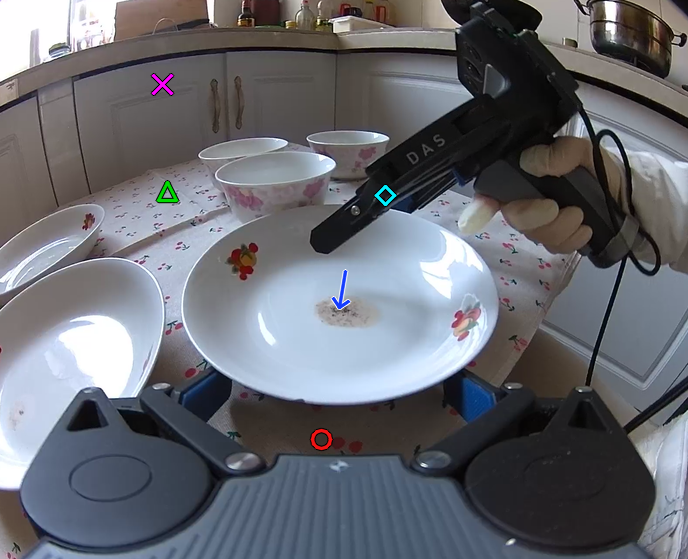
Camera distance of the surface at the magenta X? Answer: 55.5 cm
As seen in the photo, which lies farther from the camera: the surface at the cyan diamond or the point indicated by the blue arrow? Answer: the point indicated by the blue arrow
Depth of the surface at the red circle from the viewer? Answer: 13.0 cm
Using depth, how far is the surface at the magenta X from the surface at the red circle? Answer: 78.0 cm
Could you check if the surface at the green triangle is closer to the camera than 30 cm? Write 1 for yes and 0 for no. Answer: 0
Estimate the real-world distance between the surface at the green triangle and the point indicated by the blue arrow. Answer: 34.5 cm
